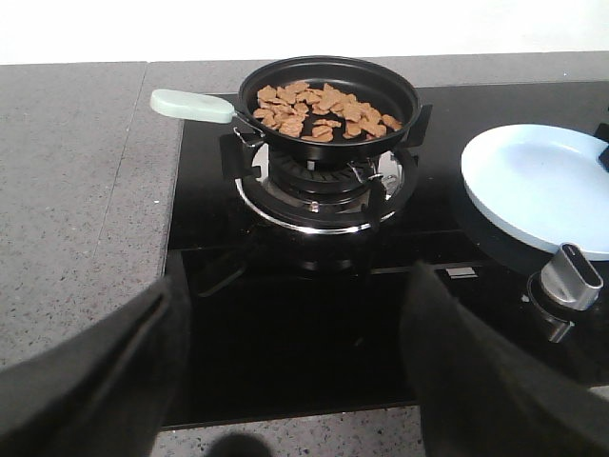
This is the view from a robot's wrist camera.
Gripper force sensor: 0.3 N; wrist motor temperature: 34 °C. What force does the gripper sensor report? 0.3 N
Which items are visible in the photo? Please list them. Pan, brown pieces, hob, burner, plate, control knob, countertop, gripper
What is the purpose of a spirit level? A spirit level is used to check whether a surface is perfectly horizontal or vertical.
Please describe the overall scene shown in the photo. A black gas hob is set into a speckled grey countertop, and a dark pan with a pale handle rests on its burner. Small brown pieces are spread inside the pan. A pale plate lies to the right, near a metallic control knob, and blurred dark gripper parts appear in the foreground.
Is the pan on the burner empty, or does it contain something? It contains brown pieces
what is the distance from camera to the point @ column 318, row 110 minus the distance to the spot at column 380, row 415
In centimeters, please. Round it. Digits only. 13
